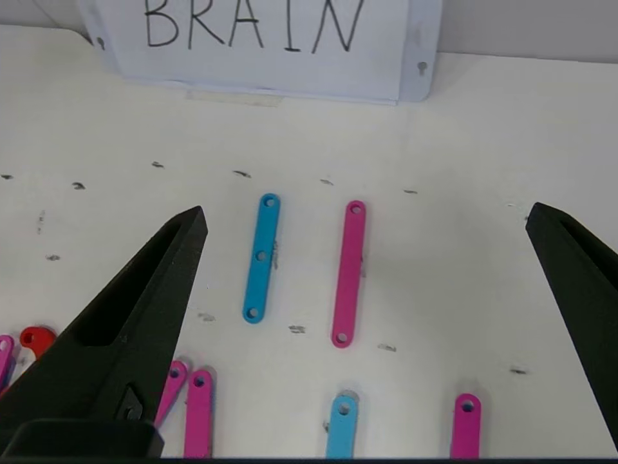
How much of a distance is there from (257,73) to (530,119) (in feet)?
0.864

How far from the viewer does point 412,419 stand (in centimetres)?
32.2

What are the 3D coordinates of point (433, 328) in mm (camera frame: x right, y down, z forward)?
(103, 79, 339)

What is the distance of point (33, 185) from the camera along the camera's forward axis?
1.462ft

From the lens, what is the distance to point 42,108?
473mm

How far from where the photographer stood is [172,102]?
1.466 ft

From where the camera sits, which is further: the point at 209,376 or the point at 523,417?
the point at 209,376

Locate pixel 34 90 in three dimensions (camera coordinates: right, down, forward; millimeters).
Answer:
(-304, -157, 482)

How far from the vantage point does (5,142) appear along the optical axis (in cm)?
46.8

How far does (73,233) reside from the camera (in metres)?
0.422

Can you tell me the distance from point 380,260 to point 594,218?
186mm

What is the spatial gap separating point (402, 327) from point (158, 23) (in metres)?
0.362

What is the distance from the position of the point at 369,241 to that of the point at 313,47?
0.185m

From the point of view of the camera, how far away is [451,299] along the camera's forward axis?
343mm

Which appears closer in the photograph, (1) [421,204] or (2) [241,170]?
(1) [421,204]

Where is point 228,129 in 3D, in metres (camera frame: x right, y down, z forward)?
(-0.080, -0.103, 0.426)

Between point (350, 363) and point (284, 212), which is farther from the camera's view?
point (284, 212)

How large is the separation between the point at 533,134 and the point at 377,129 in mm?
142

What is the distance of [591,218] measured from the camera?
342mm

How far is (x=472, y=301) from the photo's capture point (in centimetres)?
33.9

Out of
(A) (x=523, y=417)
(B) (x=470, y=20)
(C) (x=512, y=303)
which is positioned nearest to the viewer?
(A) (x=523, y=417)

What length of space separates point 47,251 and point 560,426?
47.7 cm

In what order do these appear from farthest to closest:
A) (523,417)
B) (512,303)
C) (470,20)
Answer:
(470,20) > (512,303) > (523,417)
